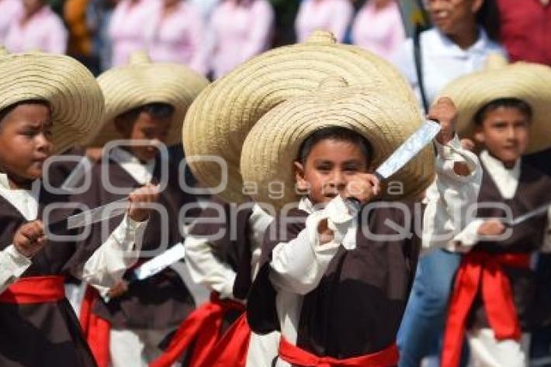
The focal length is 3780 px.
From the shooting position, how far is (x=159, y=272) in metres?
15.1

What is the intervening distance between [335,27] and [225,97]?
18.2m

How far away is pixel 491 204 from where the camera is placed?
15402 mm

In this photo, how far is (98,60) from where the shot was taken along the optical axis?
33.9m

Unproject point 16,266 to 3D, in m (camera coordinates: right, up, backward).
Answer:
(-0.80, -0.26, -11.61)

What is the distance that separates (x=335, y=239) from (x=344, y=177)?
1.72ft

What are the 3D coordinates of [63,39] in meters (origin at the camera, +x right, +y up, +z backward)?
(-1.75, 1.19, -31.20)

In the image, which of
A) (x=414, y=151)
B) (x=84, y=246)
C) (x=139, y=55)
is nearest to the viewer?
(x=414, y=151)

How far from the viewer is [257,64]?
39.7 feet

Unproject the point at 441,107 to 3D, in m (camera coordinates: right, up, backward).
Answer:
(0.50, 0.23, -11.32)

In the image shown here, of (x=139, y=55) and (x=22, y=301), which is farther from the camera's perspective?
(x=139, y=55)

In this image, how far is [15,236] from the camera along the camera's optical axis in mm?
11708

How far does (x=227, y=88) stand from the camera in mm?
12118

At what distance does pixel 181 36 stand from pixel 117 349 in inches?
588

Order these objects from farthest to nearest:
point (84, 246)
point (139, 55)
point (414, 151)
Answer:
point (139, 55)
point (84, 246)
point (414, 151)

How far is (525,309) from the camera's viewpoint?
15541 mm

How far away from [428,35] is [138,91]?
1.94 meters

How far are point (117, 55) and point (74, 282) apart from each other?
15270 mm

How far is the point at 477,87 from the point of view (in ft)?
50.5

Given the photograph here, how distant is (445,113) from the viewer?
11276 mm

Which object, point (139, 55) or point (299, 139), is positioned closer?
point (299, 139)

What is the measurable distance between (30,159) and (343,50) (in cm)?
109
